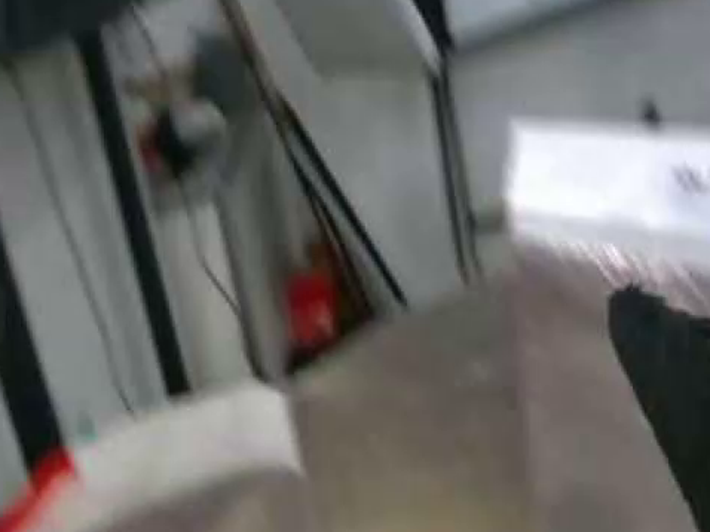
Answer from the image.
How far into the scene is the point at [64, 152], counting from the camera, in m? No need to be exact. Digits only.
1.12
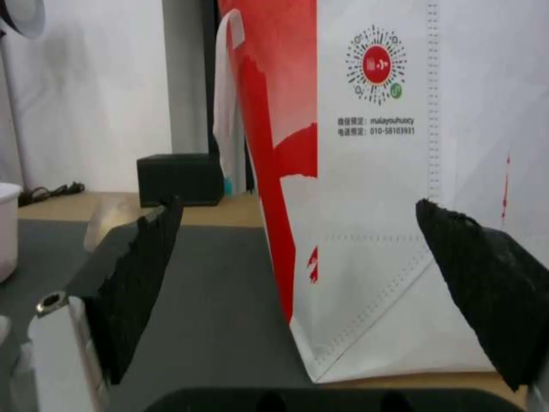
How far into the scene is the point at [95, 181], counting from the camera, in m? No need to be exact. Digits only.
0.90
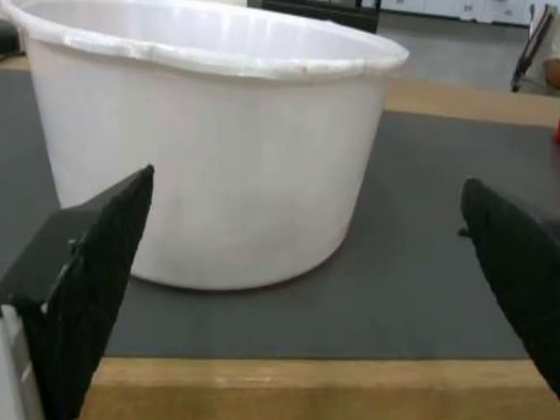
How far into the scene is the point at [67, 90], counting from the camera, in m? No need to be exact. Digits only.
0.18
